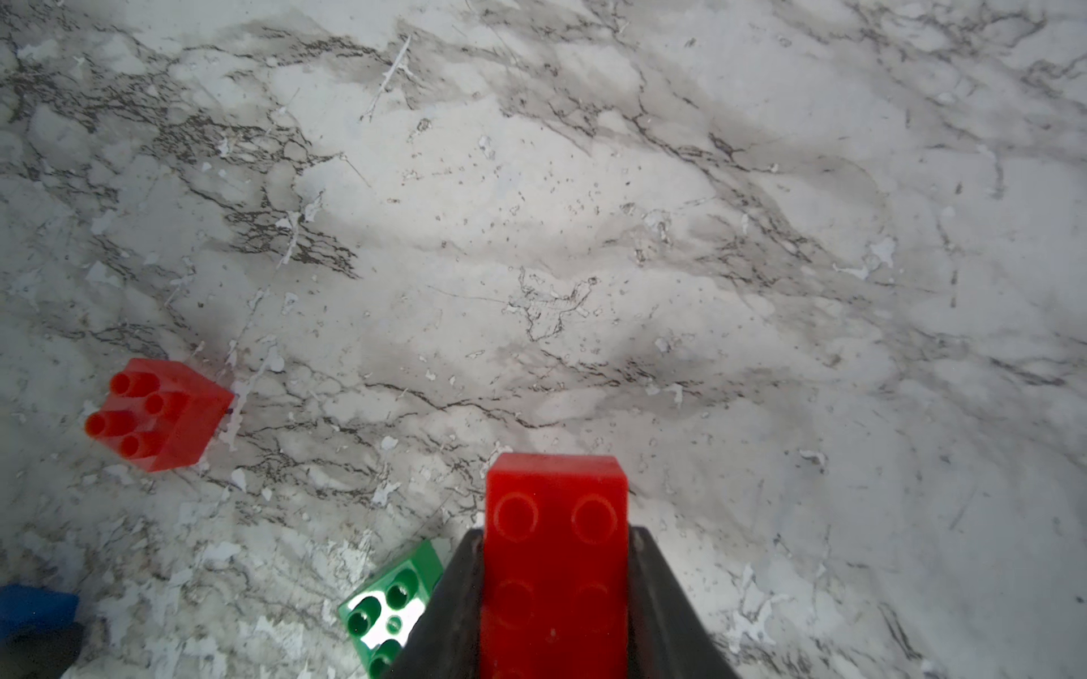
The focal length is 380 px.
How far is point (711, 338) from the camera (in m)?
0.17
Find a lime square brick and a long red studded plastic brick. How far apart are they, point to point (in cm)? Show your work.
Lime square brick: at (379, 611), depth ~ 13.6 cm
Long red studded plastic brick: at (552, 618), depth ~ 7.9 cm
Gap in the image plane ~ 7.1 cm
Depth gap = 13.6 - 7.9 = 5.7 cm
Total distance = sqrt(gap in the image plane**2 + depth gap**2) = sqrt(7.1**2 + 5.7**2) = 9.1 cm
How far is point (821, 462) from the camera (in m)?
0.16
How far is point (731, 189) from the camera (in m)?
0.18
